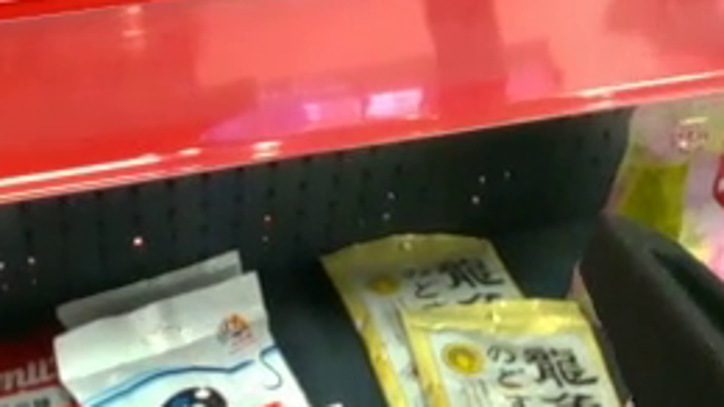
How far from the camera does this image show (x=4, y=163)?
175mm

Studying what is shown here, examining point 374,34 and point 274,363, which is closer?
point 374,34

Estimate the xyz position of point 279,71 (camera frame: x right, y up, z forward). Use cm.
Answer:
(-1.8, 2.7, 19.4)

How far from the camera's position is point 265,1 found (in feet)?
0.62

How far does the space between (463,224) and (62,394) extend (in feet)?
1.11

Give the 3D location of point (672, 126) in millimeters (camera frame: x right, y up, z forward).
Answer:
(177, 43, 597)

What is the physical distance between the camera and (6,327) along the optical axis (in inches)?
24.24

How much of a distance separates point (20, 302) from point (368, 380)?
249 mm

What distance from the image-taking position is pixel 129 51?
0.18 meters

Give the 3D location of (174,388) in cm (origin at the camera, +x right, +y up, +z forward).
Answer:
(-11.4, -11.3, 54.7)

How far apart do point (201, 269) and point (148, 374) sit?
107 millimetres

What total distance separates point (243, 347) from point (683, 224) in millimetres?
264

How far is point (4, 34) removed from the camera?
0.555ft

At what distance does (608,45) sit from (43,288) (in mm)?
488

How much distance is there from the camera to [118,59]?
179mm

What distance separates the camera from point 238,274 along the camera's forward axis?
65.2cm

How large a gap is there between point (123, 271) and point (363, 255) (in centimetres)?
18.2

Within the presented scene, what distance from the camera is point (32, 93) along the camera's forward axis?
0.17 metres

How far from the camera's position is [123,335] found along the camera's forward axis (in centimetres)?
55.2
